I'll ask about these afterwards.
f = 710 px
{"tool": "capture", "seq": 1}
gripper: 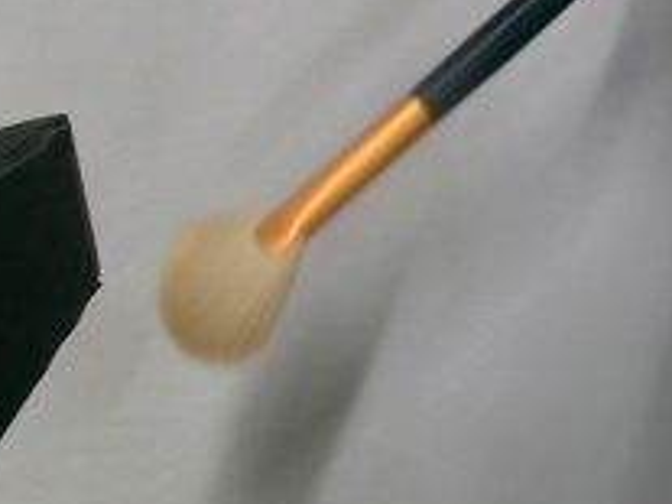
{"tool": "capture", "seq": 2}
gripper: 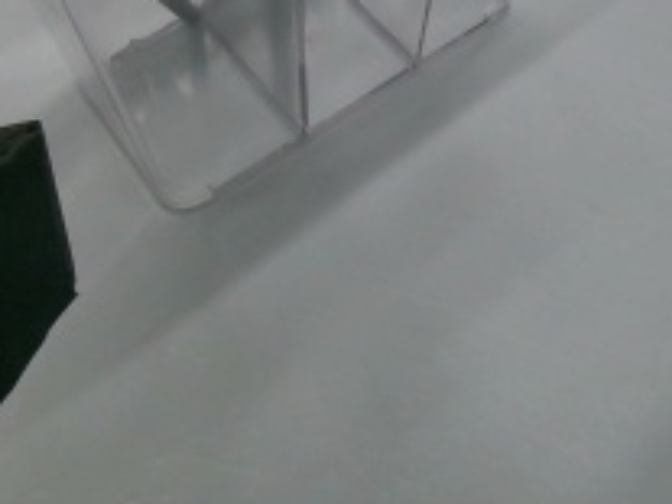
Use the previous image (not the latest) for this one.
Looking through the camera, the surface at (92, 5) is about 190 millimetres away.
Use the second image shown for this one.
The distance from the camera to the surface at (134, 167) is 196 millimetres.
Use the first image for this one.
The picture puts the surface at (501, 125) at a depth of 177 millimetres.
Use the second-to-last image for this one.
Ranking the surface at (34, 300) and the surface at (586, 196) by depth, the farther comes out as the surface at (586, 196).
